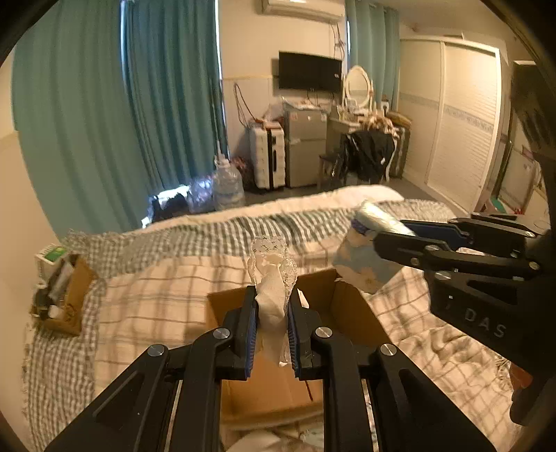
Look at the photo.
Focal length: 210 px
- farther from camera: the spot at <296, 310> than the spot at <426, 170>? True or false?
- false
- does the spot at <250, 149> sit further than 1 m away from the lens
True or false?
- true
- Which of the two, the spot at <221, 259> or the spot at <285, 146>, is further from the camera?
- My answer is the spot at <285, 146>.
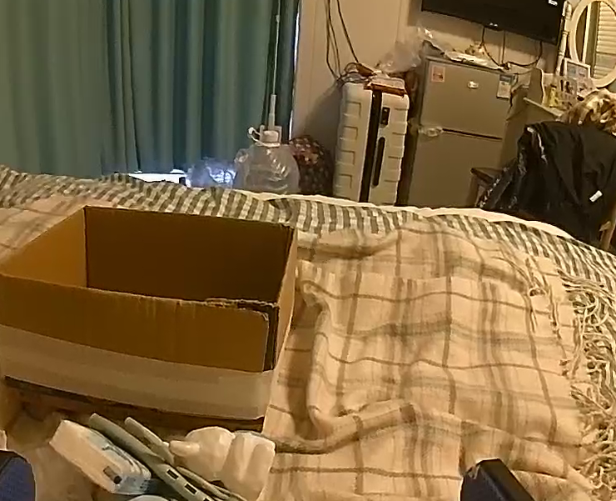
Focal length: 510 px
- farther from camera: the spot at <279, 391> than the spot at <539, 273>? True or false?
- false
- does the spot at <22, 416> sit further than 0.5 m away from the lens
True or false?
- false
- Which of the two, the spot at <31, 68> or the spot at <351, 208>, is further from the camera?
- My answer is the spot at <31, 68>.
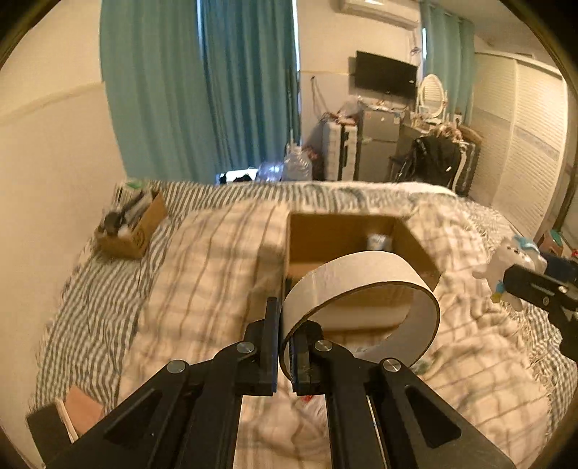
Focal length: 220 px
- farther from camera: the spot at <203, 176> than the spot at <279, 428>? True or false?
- true
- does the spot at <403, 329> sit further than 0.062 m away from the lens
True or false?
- true
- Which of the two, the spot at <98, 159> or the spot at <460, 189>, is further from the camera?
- My answer is the spot at <460, 189>.
